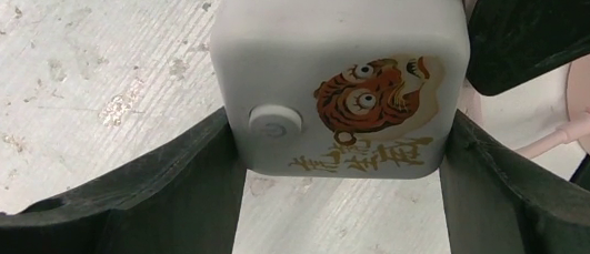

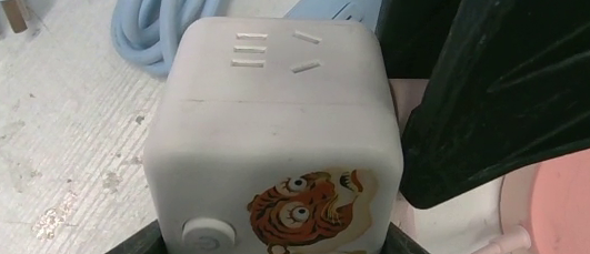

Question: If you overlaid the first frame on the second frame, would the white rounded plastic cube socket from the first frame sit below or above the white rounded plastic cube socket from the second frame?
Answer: Above

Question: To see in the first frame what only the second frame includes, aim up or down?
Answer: Up

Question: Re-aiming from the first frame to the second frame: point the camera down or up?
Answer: Up

